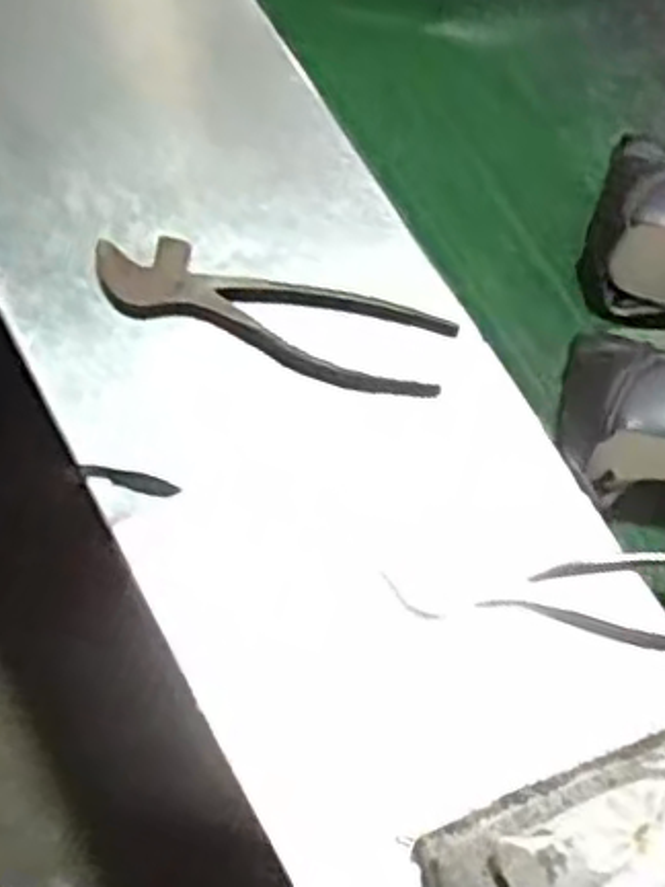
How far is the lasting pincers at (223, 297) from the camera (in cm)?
64.6
